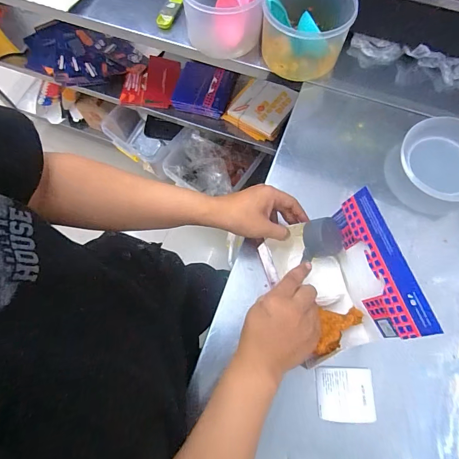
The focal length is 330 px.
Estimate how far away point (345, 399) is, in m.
0.45
